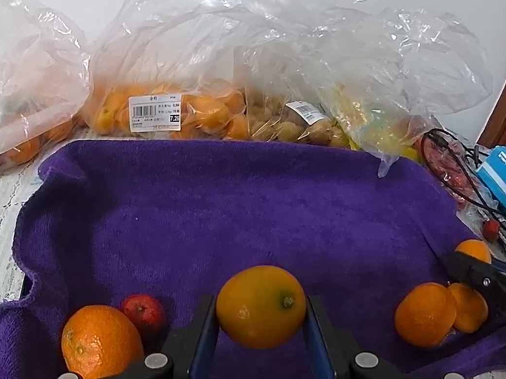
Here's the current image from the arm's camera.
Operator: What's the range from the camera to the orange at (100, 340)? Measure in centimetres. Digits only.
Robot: 10.8
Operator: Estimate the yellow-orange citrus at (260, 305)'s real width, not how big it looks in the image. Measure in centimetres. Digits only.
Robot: 3.3
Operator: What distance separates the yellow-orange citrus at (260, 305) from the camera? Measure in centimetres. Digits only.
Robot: 10.0
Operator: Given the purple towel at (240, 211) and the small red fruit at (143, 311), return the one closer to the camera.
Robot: small red fruit
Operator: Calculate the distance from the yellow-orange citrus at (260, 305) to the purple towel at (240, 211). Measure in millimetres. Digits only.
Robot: 137
